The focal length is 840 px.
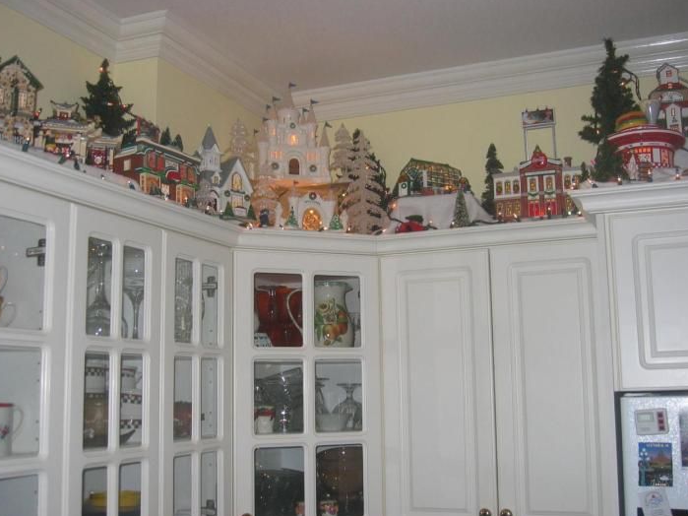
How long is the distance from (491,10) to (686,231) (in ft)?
3.06

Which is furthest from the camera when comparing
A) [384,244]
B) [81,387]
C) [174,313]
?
[384,244]

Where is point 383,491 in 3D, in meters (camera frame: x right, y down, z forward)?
(0.13, 0.75, 2.70)

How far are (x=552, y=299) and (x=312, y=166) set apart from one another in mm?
943

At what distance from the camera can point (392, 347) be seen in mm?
2754

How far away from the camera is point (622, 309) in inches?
89.8

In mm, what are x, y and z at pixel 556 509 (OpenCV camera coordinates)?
(637, 754, 2507)

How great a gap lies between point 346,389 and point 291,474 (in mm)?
318

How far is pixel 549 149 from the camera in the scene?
10.1 ft

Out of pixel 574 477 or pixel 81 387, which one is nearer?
pixel 81 387

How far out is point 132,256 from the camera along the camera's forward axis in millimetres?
2125

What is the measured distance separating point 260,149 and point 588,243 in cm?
114

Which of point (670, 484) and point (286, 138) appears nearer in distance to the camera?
point (670, 484)

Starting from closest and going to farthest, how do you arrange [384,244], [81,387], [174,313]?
[81,387] < [174,313] < [384,244]

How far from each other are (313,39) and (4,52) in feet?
3.30

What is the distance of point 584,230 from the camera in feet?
8.43

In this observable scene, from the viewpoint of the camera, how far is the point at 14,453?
176 cm

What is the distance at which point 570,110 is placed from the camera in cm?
307

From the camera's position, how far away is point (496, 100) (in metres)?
3.17

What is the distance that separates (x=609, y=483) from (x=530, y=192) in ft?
3.18

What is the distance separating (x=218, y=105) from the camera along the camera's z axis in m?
3.06

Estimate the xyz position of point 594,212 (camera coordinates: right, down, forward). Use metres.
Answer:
(0.70, -0.13, 2.34)

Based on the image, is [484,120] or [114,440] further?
[484,120]
